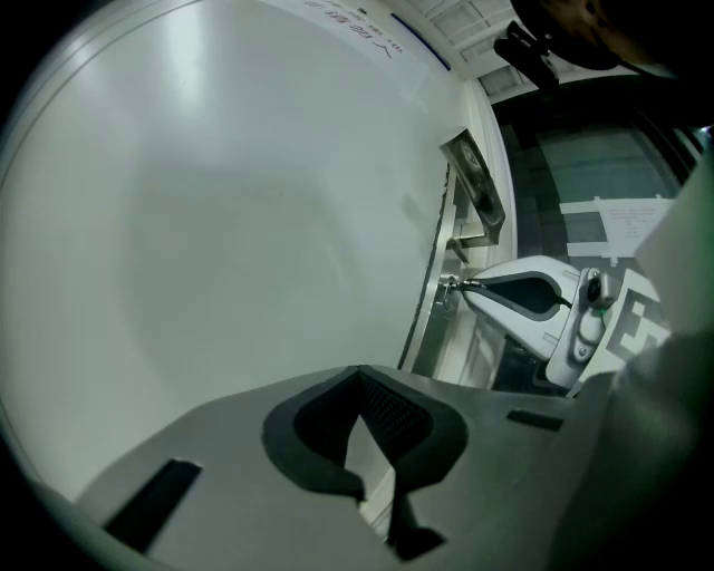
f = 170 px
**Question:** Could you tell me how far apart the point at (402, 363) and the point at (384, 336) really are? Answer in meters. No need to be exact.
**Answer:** 0.04 m.

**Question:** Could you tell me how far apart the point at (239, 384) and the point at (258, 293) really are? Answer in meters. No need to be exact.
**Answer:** 0.06 m.

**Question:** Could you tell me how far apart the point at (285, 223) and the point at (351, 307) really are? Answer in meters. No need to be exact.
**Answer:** 0.07 m.

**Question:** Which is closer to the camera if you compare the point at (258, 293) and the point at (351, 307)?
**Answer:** The point at (258, 293).

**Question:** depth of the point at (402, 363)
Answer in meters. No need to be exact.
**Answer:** 0.16 m.

